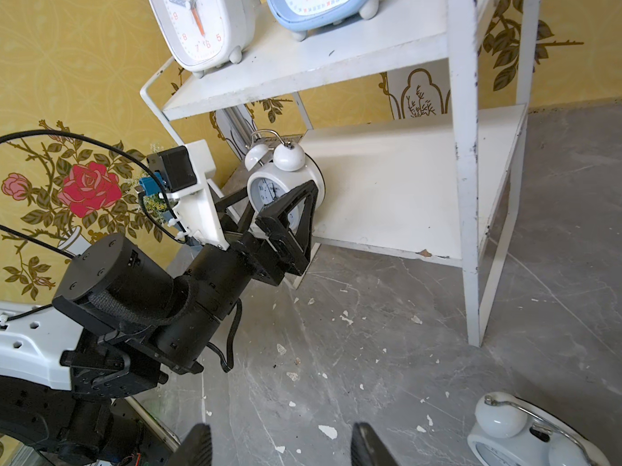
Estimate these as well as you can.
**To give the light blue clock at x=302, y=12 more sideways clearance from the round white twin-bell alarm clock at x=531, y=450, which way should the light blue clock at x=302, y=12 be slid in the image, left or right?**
Left.

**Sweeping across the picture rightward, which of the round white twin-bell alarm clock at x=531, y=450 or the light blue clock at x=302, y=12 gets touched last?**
The round white twin-bell alarm clock.

